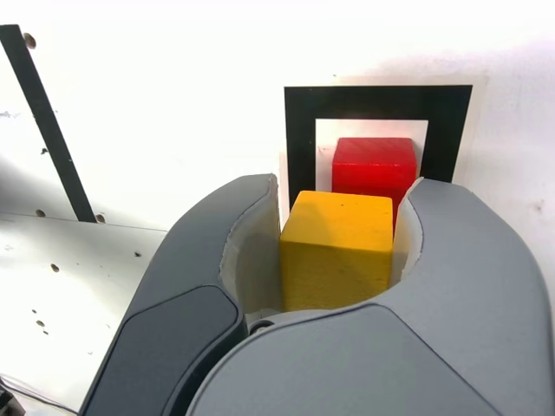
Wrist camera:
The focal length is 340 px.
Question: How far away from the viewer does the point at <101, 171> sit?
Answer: 10.1in

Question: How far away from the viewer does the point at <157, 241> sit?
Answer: 11.0in

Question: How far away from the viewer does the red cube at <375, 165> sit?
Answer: 6.3in

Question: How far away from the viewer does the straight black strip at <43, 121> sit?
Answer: 9.7in

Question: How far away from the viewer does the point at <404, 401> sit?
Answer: 1.9in

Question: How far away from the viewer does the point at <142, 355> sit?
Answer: 2.5in

